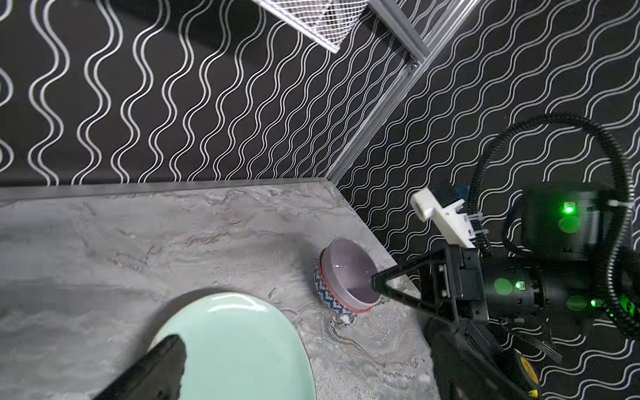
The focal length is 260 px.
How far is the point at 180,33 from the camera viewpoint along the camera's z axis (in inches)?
12.05

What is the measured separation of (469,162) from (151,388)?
67.1 cm

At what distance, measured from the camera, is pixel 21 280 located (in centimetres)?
23.8

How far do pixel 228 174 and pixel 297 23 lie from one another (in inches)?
13.25

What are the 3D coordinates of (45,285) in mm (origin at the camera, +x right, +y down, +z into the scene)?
(-270, 78, 246)

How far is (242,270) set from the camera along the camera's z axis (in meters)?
0.391

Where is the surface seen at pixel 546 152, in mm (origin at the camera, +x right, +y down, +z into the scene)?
(444, -88, 527)

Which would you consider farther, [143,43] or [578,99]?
[578,99]

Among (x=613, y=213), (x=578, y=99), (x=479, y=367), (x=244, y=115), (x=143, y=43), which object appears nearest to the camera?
(x=479, y=367)

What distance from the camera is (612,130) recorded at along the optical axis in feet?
1.531

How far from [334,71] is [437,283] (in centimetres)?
40.8

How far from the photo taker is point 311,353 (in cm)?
36.9

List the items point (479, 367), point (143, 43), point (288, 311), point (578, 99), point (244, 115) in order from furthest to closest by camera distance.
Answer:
point (578, 99), point (244, 115), point (288, 311), point (143, 43), point (479, 367)

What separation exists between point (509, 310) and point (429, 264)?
3.05 inches

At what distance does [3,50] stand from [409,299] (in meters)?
0.455

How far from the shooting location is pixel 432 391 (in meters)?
0.454

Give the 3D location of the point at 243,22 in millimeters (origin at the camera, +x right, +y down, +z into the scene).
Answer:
(-102, -221, 343)

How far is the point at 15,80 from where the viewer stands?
24.6cm

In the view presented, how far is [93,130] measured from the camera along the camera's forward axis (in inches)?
12.38

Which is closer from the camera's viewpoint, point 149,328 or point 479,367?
point 479,367

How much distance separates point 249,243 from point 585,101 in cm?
64.2

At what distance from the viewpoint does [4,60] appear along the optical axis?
0.232 meters
